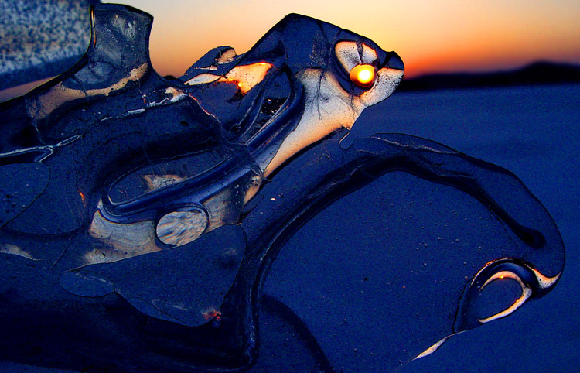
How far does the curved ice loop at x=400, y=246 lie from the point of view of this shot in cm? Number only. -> 16.7
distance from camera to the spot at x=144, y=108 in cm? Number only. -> 16.3
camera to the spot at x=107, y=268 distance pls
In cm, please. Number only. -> 16.6
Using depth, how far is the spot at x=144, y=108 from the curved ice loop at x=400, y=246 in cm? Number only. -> 10.3
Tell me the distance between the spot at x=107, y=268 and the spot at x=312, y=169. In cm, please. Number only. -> 8.1
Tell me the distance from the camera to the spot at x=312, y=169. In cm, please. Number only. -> 16.8
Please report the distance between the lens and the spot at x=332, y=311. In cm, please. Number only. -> 16.8
